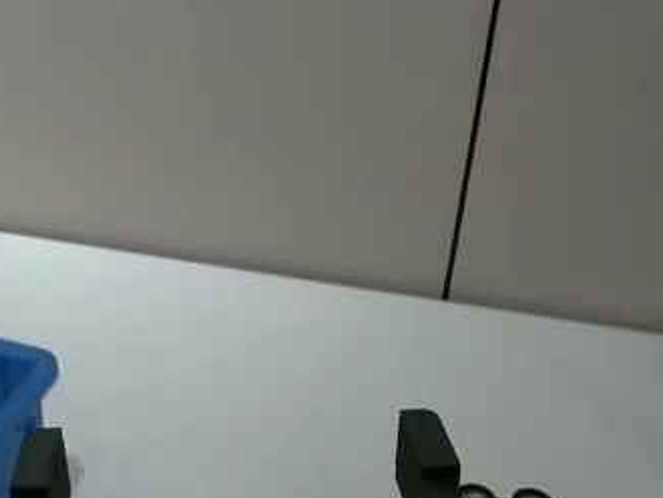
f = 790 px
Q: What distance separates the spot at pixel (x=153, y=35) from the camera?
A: Somewhere near 524 millimetres.
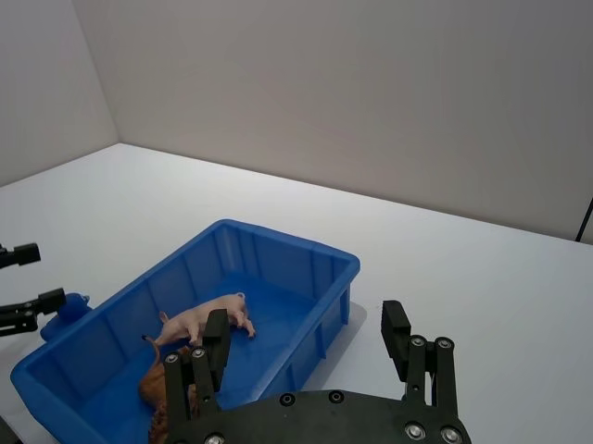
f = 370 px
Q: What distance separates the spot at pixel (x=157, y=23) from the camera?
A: Somewhere near 643 millimetres.
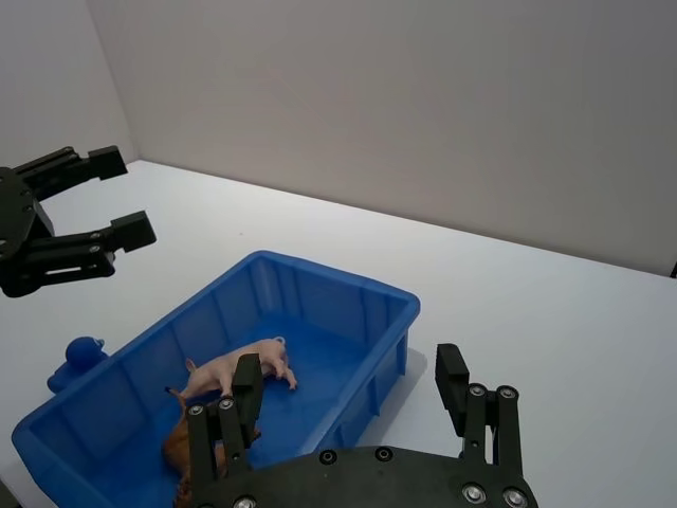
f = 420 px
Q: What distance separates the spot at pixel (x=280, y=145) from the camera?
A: Somewhere near 655 millimetres.
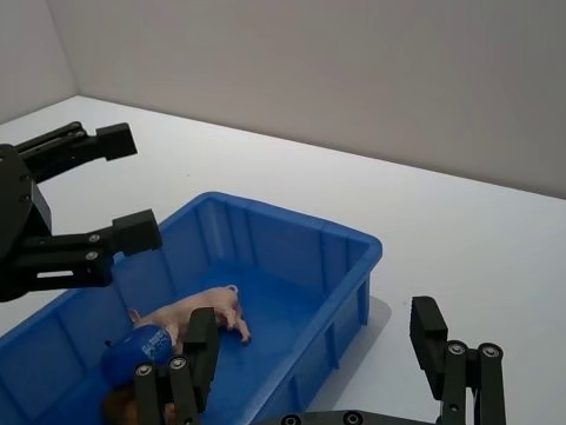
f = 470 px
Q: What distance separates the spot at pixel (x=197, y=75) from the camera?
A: Somewhere near 700 millimetres.
